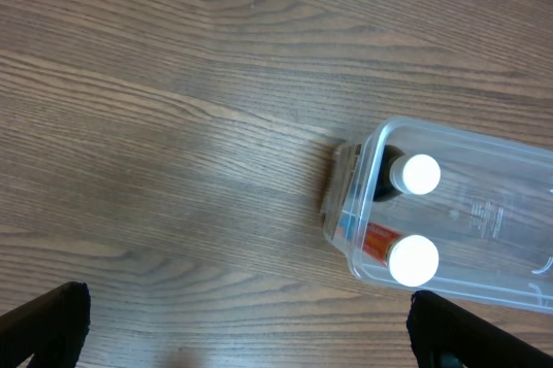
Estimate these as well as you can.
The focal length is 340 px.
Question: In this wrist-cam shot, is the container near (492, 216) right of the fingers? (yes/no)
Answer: yes

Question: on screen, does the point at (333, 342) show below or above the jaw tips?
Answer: below

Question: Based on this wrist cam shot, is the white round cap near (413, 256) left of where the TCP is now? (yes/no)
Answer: no

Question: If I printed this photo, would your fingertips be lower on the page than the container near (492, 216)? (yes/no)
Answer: yes

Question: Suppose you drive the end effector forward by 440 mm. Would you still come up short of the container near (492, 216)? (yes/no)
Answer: no

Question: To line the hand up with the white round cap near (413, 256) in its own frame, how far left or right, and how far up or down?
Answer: right by 109 mm, then down by 67 mm

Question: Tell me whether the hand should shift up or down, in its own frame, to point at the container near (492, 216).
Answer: down

